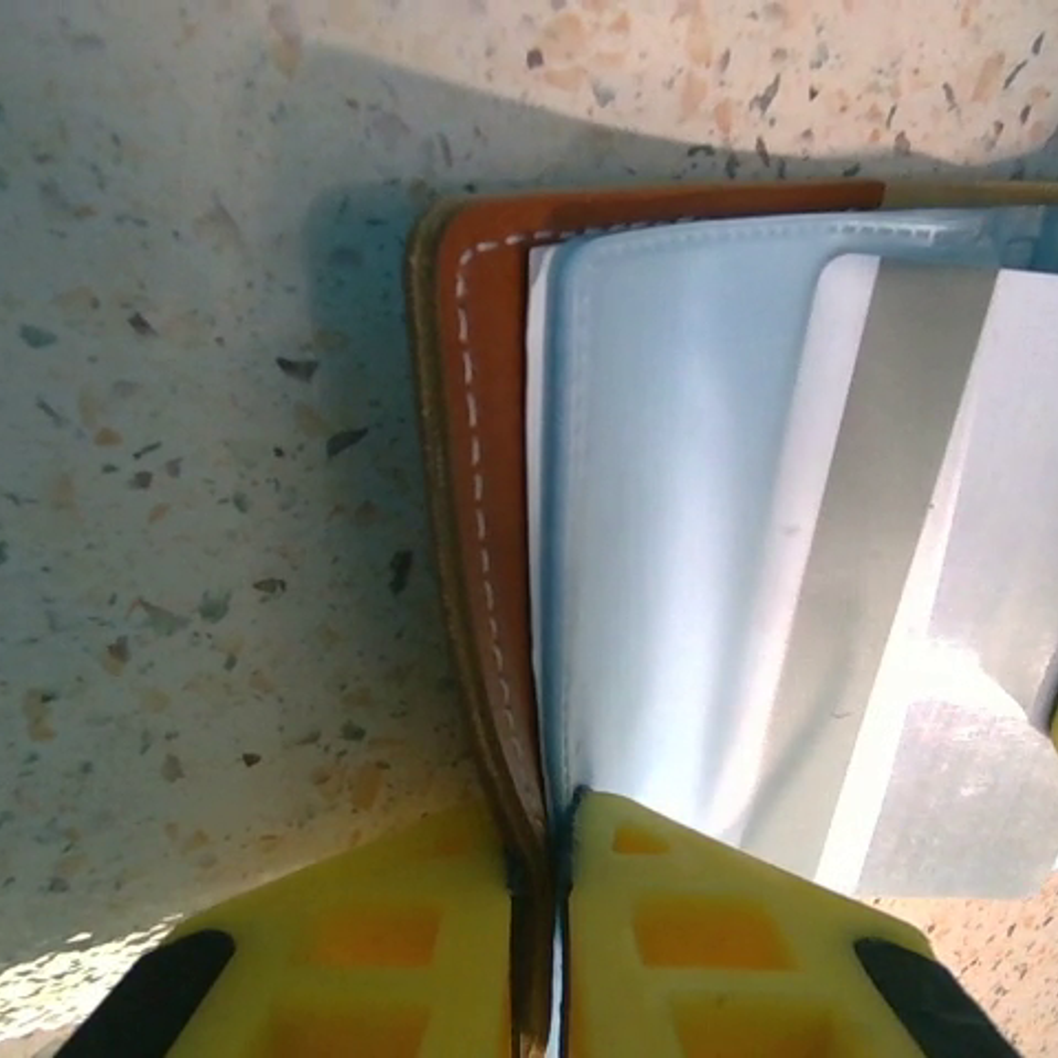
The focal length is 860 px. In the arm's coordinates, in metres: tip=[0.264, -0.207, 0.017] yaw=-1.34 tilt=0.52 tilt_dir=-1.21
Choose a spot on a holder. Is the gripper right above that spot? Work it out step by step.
Holder: at (481, 441)
Going straight down, the gripper lands at: (505, 796)
Offset right in the picture ≈ -0.006 m
Offset up in the picture ≈ 0.047 m
Picture right, in the arm's axes = (cos(yaw), sin(yaw)) = (cos(-1.34), sin(-1.34)) = (0.229, -0.973)
Picture up, in the arm's axes = (-sin(yaw), cos(yaw)) = (0.973, 0.229)
Move = offset right × picture right + offset up × picture up = -0.006 × (0.229, -0.973) + 0.047 × (0.973, 0.229) = (0.044, 0.017) m
New position = tip + move = (0.264, -0.207) + (0.044, 0.017) = (0.308, -0.190) m
Distance to move = √(0.044² + 0.017²) = 0.047 m
Lined up (within 0.02 m)? 0.047 ≥ 0.02, so no
